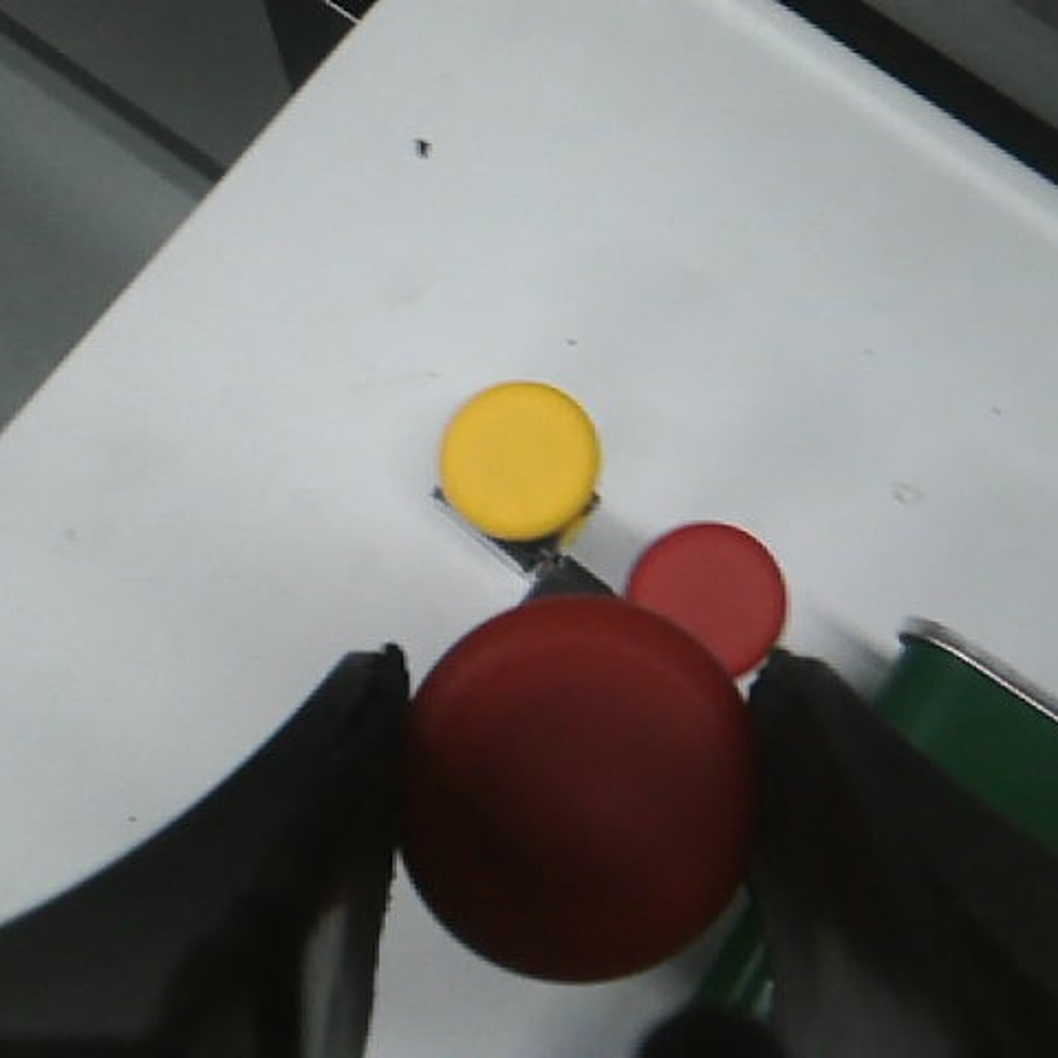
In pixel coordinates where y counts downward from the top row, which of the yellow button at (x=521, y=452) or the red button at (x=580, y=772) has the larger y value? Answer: The red button
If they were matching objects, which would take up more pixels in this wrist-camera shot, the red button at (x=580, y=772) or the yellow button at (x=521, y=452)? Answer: The red button
